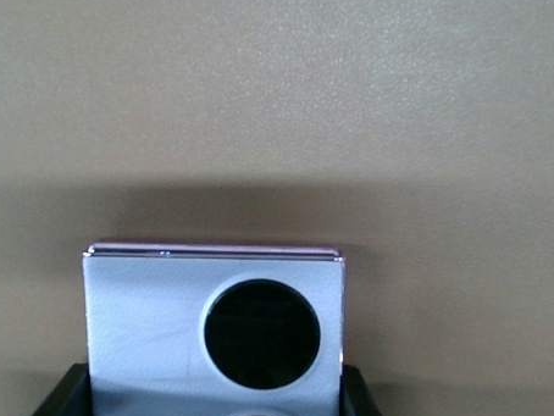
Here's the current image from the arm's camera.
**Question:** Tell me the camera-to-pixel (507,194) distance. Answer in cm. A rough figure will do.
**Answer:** Its depth is about 14 cm.

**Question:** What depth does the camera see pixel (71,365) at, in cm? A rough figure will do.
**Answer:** I'd say 15 cm.

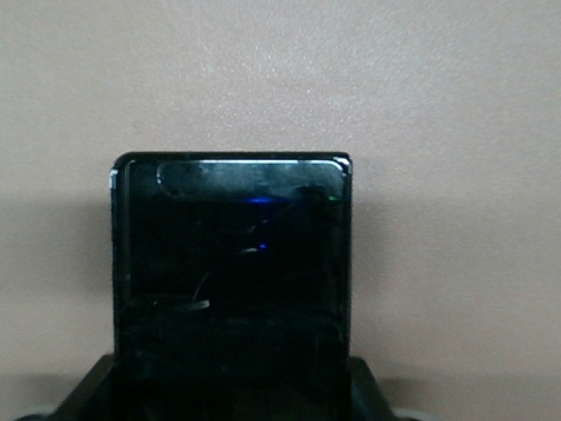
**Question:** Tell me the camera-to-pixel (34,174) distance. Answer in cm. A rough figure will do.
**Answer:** Its depth is about 14 cm.

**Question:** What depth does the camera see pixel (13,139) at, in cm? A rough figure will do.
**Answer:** I'd say 14 cm.

